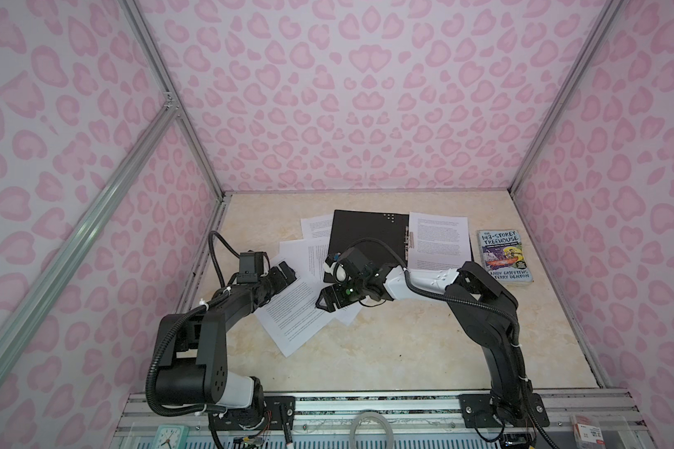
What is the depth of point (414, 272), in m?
0.646
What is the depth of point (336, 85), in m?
0.953
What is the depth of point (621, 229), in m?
0.798
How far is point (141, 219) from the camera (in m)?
0.835
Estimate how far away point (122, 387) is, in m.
0.757
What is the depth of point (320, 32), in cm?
84.0
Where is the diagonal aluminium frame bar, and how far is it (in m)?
(125, 172), 0.732 m
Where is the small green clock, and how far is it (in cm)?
(167, 436), 70.2 cm
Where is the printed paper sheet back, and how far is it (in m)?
(314, 226), 1.129 m
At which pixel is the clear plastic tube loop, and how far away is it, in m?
(357, 420), 0.742 m
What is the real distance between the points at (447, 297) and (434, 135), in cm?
71.5
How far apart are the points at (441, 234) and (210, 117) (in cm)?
87.7
